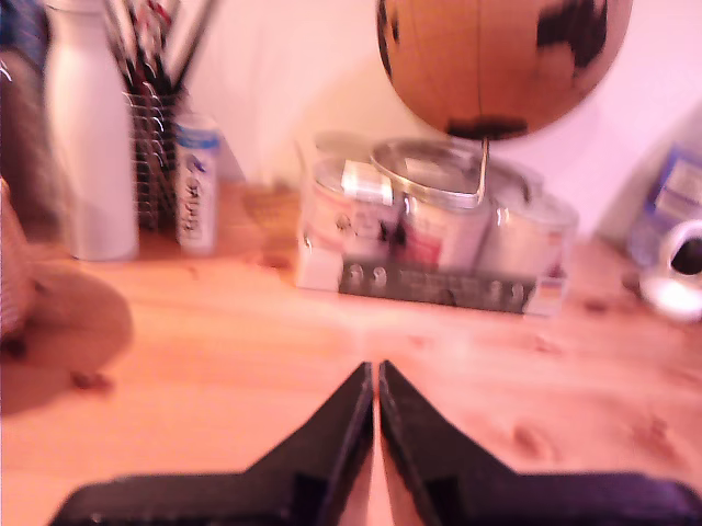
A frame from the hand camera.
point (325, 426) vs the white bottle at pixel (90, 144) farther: The white bottle at pixel (90, 144).
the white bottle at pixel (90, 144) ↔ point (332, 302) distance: 277mm.
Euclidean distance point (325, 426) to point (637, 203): 837mm.
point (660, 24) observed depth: 659mm.
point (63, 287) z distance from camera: 486mm.
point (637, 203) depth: 786mm.
